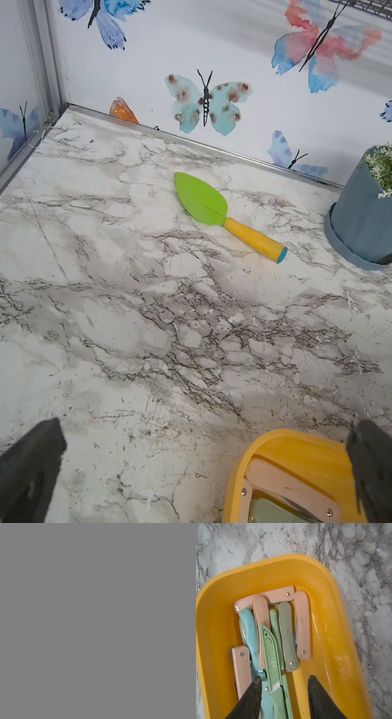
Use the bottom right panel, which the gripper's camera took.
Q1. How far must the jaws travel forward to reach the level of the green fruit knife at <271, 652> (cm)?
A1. About 5.5 cm

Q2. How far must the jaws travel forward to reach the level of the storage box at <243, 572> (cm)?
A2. About 6.8 cm

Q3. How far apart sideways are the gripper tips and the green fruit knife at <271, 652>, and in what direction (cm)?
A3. Left: 1.6 cm

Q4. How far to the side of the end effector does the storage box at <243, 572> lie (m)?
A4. Left: 0.044 m

